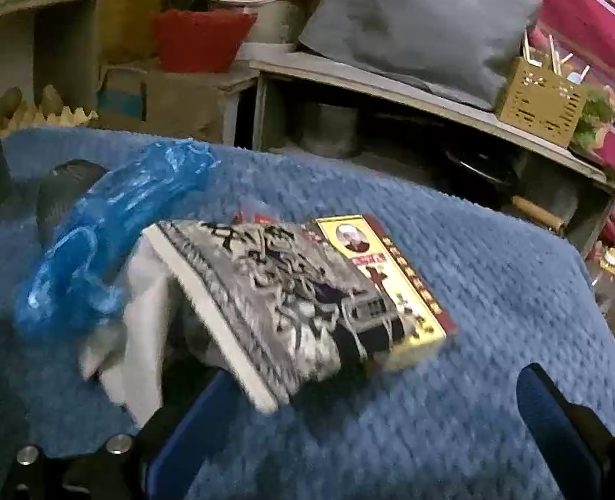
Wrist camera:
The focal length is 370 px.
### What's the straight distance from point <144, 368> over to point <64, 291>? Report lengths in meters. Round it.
About 0.05m.

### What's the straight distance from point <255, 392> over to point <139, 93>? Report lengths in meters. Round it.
About 0.70m.

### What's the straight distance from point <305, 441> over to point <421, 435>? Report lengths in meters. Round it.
About 0.06m.

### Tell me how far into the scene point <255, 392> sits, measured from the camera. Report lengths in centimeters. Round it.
About 11cm.

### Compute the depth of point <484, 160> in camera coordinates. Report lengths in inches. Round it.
About 27in.

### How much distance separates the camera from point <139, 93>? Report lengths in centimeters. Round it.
About 62cm.

